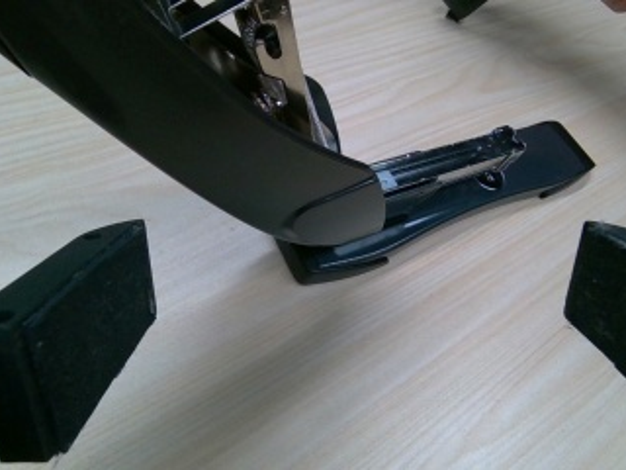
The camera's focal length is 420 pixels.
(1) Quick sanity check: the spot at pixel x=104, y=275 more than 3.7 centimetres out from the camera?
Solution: Yes
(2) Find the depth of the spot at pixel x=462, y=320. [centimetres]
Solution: The depth is 22.1 centimetres.
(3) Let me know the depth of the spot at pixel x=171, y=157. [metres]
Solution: Looks like 0.094 metres.
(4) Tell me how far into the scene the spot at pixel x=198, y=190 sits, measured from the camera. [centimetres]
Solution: 10.9 centimetres from the camera.
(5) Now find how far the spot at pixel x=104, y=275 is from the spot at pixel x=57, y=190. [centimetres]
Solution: Somewhere around 16.2 centimetres.
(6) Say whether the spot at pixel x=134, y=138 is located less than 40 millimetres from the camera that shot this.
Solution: No
